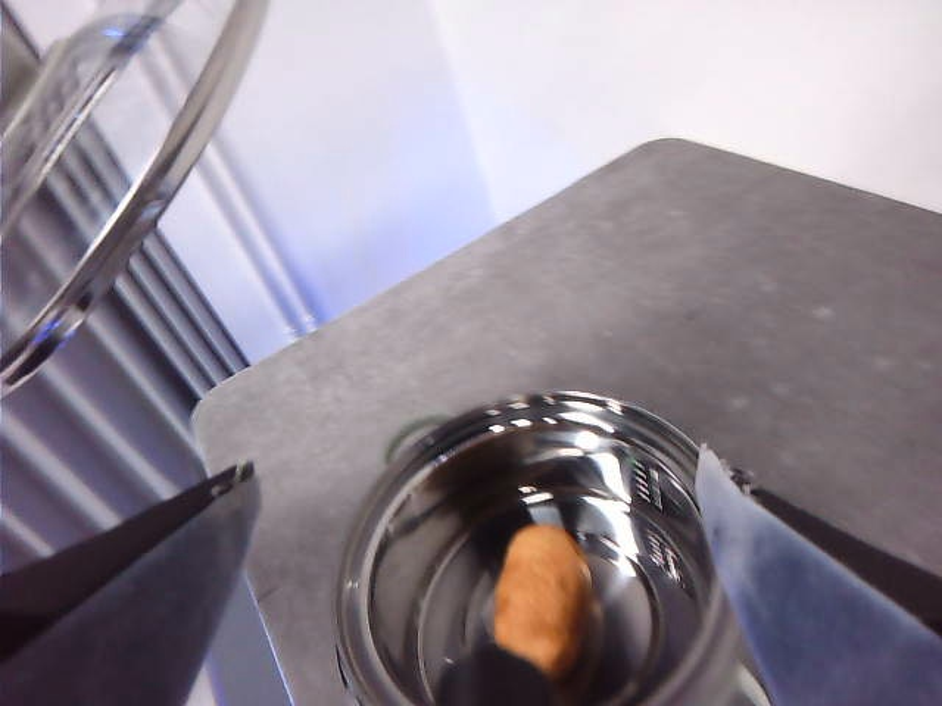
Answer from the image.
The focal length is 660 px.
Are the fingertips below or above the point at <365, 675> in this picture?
above
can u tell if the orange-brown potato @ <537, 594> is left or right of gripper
right
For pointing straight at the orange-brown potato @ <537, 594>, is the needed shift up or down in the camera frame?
down
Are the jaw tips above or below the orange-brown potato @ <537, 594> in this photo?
above
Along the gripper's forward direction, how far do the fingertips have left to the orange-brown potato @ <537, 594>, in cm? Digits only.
19.7
